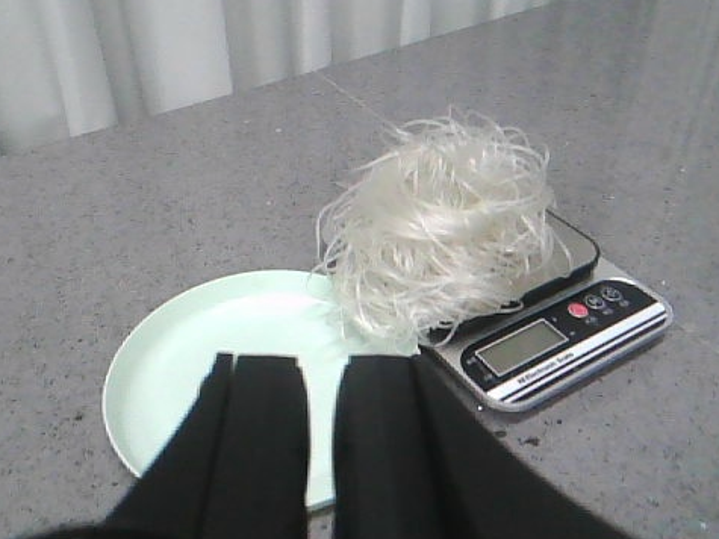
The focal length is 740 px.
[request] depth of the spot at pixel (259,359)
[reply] 11.1 centimetres.
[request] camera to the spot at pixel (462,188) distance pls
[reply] 44.3 centimetres.
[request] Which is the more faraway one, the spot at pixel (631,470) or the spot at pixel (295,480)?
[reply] The spot at pixel (631,470).
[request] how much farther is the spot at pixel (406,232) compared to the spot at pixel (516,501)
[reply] 35.4 centimetres.
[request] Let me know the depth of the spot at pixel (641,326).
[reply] 45.9 centimetres.
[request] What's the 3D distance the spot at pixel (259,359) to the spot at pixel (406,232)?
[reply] 32.4 centimetres.
